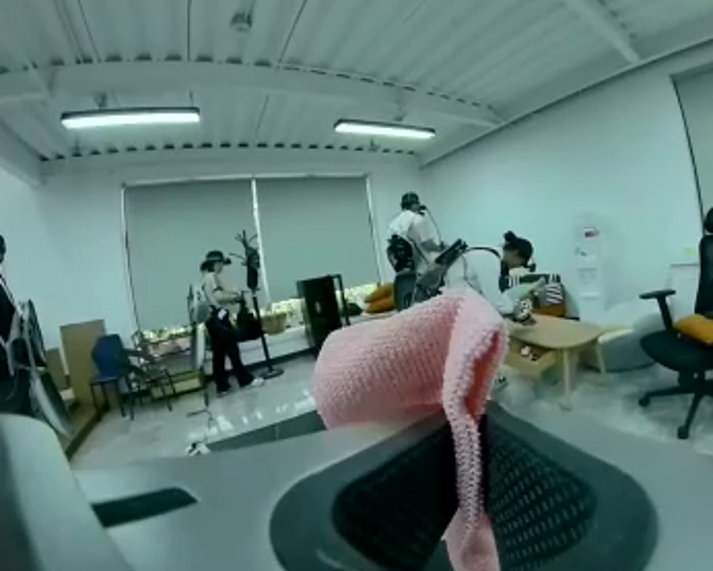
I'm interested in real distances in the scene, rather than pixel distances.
How distant is point 303,262 from point 573,176? Roughly is fine.
3.7 m.
Tell me the distance from the viewpoint to point 291,304. Roughly is fine.
4.6 m.
So how far is point 526,95 from point 664,283? Roughly is fine.
2.6 m.
which one closer to camera, point 573,176 or point 303,262?
Point 573,176.
